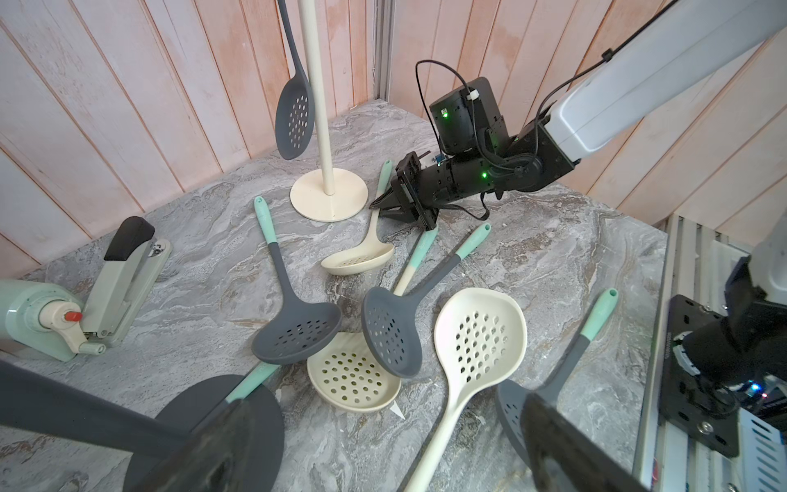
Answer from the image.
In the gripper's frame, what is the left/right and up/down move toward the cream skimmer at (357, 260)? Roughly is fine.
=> left by 4 centimetres; down by 11 centimetres
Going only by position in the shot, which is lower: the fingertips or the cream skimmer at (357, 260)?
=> the fingertips
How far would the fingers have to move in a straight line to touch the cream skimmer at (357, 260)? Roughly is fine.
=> 32 centimetres
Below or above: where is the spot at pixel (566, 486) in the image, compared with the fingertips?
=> below
